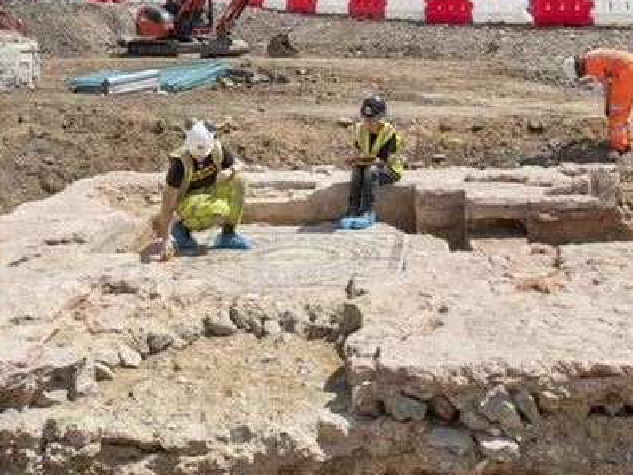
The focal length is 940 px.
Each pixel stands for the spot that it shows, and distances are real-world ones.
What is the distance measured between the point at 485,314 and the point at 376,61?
18.9m

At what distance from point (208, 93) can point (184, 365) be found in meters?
11.5

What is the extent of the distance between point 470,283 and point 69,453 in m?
2.42

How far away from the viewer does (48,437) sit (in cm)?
407

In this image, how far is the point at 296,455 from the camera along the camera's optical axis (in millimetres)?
4008

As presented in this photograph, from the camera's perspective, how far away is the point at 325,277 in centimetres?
618

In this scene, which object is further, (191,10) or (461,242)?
(191,10)

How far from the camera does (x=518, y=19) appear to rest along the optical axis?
2667cm

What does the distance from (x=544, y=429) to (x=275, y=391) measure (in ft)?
4.15

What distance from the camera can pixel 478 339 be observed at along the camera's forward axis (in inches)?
170

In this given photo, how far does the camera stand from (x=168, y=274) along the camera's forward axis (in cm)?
576

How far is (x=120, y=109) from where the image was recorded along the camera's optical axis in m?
13.3

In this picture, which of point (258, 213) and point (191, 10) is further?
point (191, 10)

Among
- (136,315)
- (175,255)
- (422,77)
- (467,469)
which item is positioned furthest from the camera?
(422,77)

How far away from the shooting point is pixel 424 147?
12.4 meters

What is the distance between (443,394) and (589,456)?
655mm

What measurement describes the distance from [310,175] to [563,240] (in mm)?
2414

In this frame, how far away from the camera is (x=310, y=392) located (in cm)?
451

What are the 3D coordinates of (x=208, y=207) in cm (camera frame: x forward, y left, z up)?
(681, 79, 22)

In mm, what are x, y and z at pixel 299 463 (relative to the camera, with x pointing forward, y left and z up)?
(4039, 73, -964)

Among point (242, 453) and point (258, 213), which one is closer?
point (242, 453)

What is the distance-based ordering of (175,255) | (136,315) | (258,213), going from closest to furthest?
(136,315), (175,255), (258,213)

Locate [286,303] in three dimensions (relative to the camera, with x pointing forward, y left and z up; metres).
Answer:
(5.43, 0.17, -0.38)
